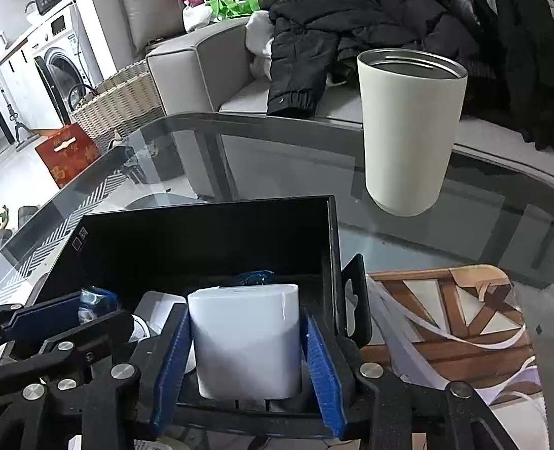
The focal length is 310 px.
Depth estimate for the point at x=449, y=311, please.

18.4 cm

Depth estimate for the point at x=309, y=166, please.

34.2 cm

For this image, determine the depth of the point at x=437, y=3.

49.8 cm

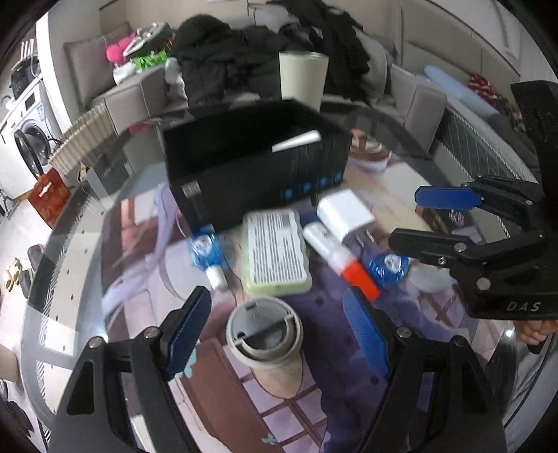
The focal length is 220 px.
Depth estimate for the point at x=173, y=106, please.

67.1 cm

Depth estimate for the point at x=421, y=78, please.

58.2 cm

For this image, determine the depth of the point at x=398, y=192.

24.3 cm

